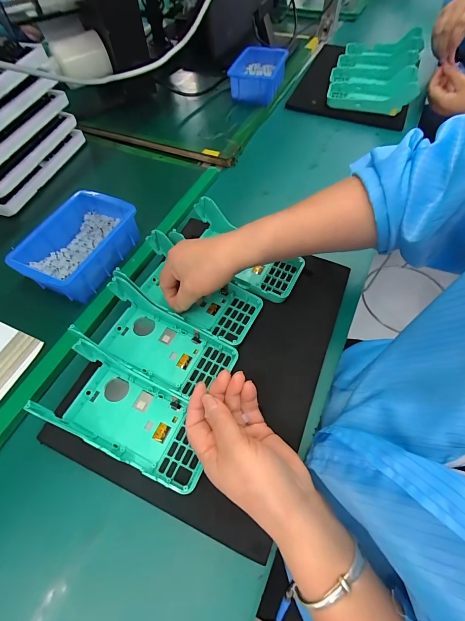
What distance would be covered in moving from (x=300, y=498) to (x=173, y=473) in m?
0.128

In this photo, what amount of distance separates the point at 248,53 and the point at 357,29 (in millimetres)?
610

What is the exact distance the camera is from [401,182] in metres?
0.274

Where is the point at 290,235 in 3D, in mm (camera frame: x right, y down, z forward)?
(58, -74, 295)

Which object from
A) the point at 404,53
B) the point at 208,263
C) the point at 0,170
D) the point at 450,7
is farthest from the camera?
the point at 404,53

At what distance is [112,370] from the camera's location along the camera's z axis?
334 mm

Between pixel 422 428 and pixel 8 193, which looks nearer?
pixel 422 428

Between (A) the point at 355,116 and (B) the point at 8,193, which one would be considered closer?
(B) the point at 8,193

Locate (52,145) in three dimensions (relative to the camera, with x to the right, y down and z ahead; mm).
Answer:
(-322, -294, 529)

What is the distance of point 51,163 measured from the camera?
0.528 m

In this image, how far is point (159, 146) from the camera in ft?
1.879

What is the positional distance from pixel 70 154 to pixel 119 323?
0.396 metres

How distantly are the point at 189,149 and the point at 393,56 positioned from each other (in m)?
0.558

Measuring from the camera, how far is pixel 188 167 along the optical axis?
1.719 feet

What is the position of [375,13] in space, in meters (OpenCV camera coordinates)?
(0.522, -1.079, 1.080)

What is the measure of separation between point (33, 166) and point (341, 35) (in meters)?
1.004

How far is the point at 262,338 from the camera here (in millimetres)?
361

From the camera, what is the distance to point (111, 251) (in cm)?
38.9

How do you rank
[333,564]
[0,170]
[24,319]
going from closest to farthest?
[333,564]
[24,319]
[0,170]

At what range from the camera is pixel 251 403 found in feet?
0.911

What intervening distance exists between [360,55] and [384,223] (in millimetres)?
745

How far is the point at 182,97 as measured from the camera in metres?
0.623
